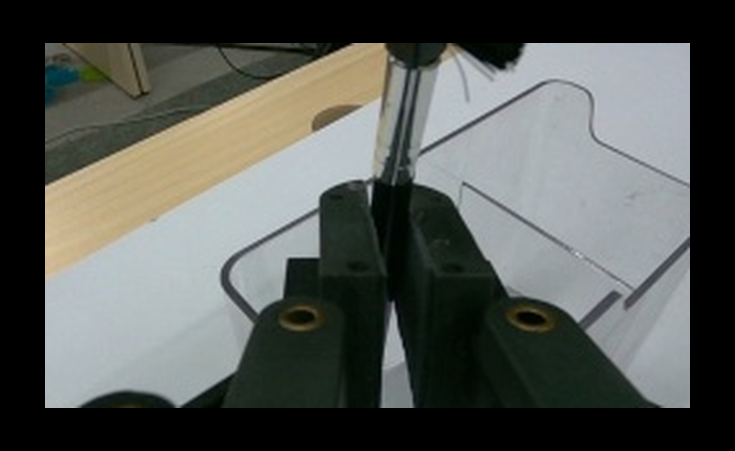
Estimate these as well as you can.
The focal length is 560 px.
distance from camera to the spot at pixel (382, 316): 8.2 cm
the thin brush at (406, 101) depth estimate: 8.8 cm
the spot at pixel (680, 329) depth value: 23.8 cm
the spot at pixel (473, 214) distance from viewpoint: 17.7 cm
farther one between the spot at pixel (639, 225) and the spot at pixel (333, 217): the spot at pixel (639, 225)
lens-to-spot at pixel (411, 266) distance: 9.2 cm
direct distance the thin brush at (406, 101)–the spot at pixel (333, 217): 2.3 cm
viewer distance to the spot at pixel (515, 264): 17.3 cm
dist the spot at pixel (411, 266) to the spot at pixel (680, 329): 19.2 cm
